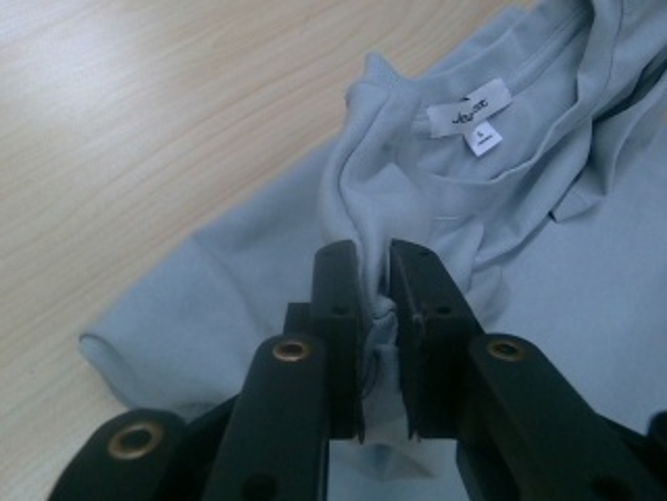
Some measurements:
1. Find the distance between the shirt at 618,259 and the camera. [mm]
250 mm or so.
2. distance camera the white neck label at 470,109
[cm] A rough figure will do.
About 22 cm from the camera.
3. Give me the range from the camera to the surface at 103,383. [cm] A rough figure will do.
Somewhere near 18 cm.
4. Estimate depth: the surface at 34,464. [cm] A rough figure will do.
It's about 16 cm away.
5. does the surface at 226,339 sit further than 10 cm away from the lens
Yes.
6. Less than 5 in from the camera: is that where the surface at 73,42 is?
No.
